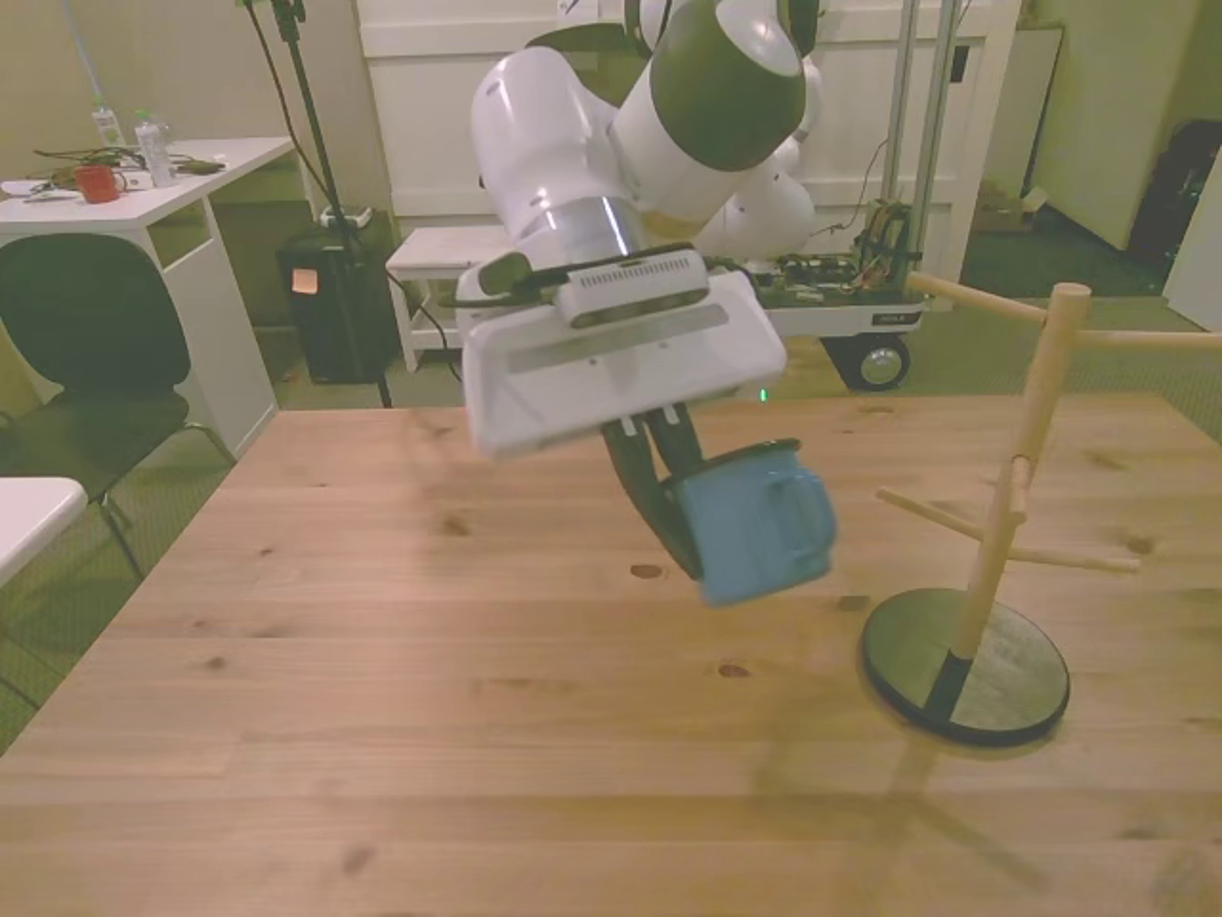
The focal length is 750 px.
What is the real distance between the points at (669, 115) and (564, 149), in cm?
6.7
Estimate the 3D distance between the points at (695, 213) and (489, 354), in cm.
18.5
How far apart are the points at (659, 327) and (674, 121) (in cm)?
12.3
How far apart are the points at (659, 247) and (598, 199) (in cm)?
9.9
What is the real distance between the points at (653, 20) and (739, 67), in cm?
24.6
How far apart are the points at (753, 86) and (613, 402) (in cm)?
19.7
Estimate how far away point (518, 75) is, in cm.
46.9
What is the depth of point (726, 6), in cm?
44.2
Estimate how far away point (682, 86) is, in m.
0.434
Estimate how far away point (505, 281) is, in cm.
43.1
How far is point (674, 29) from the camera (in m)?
0.440
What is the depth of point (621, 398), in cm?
43.9
